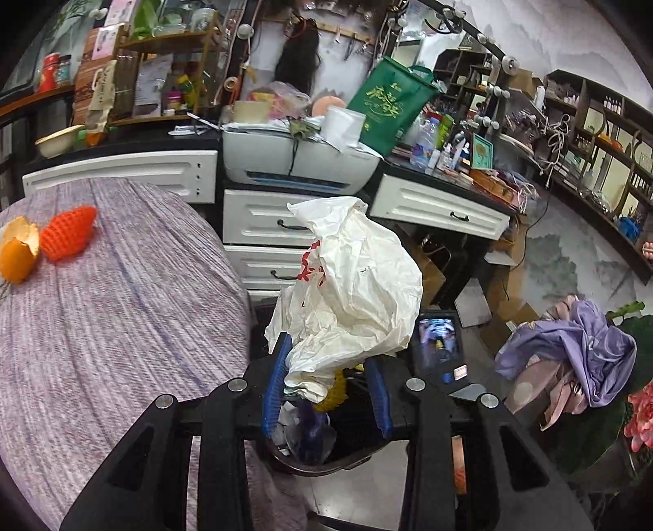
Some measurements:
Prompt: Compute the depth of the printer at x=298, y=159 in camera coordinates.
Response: About 56.2 centimetres.

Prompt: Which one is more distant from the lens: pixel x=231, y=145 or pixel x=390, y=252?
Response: Pixel x=231, y=145.

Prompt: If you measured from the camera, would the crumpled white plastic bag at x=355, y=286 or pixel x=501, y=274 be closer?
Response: The crumpled white plastic bag at x=355, y=286.

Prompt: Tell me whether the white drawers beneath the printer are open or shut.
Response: The drawers are shut.

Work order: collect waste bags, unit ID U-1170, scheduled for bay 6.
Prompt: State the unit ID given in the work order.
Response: The unit ID is U-1170.

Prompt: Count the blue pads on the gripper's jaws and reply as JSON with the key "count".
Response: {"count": 2}

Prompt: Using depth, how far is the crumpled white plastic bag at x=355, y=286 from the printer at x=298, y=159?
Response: About 54.9 centimetres.

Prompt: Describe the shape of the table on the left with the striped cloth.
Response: The table has a rounded edge.

